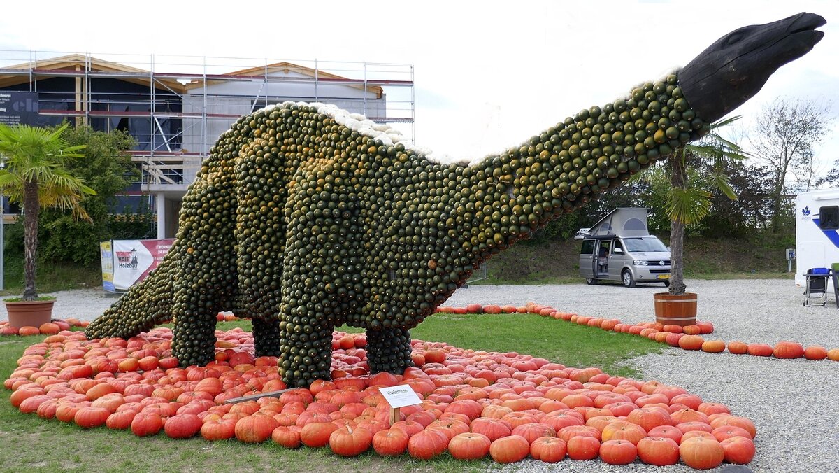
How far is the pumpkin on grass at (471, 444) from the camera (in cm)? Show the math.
Edges: (448, 445), (490, 445)
Real size: about 29.5 cm
Size in pixels = 490 - 448 = 42 px
Focal length: about 670 px
Depth = focal length * real size / size in pixels = 670 * 29.5 / 42 = 470.6 cm
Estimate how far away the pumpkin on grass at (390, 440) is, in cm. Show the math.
Edges: (371, 441), (408, 441)
Real size: about 26.1 cm
Size in pixels = 408 - 371 = 37 px
Depth = focal length * real size / size in pixels = 670 * 26.1 / 37 = 472.6 cm
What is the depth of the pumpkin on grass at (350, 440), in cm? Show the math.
Edges: (328, 440), (371, 440)
Real size: about 31.0 cm
Size in pixels = 371 - 328 = 43 px
Depth = focal length * real size / size in pixels = 670 * 31.0 / 43 = 483.0 cm
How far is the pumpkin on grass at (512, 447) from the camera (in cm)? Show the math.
Edges: (489, 453), (529, 445)
Real size: about 28.2 cm
Size in pixels = sqrt((529 - 489)^2 + (453 - 445)^2) = 41 px
Depth = focal length * real size / size in pixels = 670 * 28.2 / 41 = 460.8 cm
